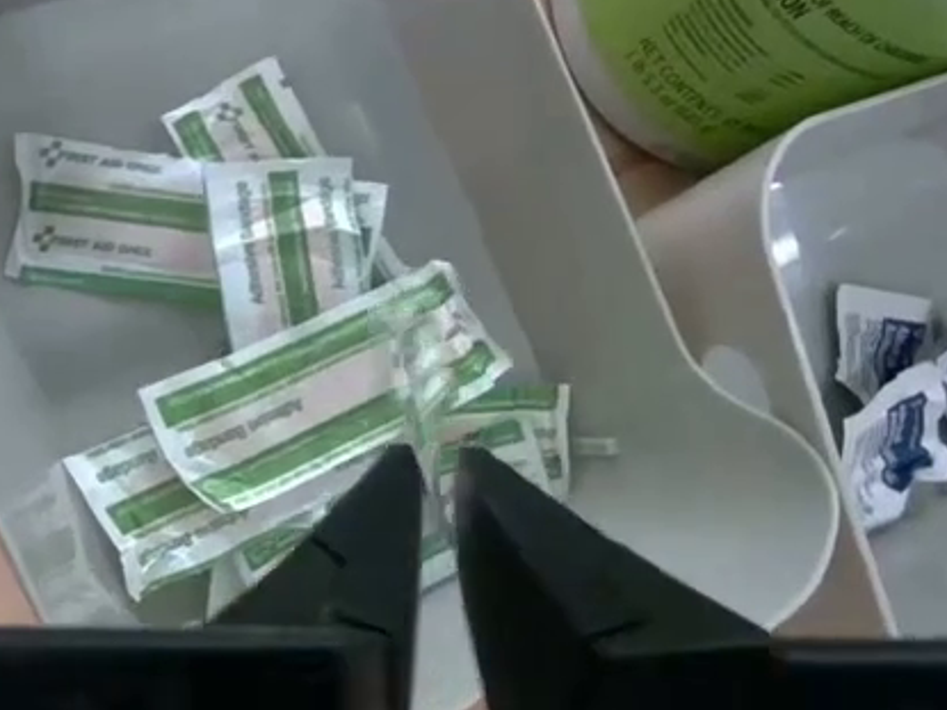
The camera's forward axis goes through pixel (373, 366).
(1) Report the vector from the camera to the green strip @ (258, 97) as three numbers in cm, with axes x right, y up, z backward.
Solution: (-2.9, 6.8, -18.9)
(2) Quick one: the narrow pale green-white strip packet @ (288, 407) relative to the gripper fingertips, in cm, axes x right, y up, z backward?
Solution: (-2.9, 0.9, -6.0)
